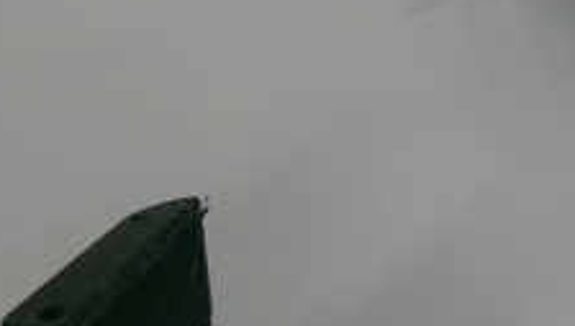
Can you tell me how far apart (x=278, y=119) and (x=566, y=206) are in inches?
5.16

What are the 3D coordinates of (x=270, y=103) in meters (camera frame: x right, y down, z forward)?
(-0.007, -0.027, 0.267)

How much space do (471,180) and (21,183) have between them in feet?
0.619

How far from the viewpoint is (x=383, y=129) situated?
24.8 cm

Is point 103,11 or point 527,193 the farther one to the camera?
point 103,11

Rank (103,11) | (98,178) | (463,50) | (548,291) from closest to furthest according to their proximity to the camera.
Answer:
(548,291)
(98,178)
(463,50)
(103,11)

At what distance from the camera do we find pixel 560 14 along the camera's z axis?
0.929ft

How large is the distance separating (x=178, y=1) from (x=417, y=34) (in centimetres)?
13.5

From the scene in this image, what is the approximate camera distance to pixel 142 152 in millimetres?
258

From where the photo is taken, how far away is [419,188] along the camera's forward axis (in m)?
0.224

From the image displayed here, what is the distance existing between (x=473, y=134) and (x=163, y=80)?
0.498ft

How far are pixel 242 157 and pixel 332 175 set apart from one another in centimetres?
4.1

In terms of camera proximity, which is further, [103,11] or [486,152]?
[103,11]

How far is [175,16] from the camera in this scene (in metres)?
0.320

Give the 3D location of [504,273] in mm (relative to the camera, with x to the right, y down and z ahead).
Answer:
(80, 41, 194)

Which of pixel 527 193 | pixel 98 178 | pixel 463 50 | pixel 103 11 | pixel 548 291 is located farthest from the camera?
pixel 103 11

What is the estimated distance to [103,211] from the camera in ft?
0.787

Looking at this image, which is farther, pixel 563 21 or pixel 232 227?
pixel 563 21

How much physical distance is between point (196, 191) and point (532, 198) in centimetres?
13.8

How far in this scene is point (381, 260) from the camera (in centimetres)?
20.6

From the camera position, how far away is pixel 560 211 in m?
0.207

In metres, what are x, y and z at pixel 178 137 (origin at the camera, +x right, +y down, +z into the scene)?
(-0.047, -0.011, 0.261)

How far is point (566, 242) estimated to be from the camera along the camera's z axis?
198 mm
